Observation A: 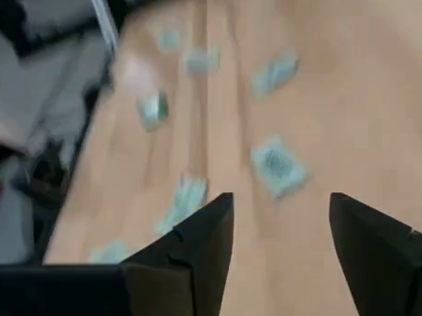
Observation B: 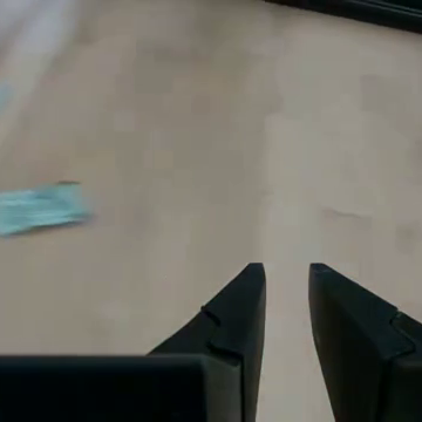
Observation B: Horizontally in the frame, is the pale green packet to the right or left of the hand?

left

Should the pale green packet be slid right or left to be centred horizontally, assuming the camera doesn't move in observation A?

left

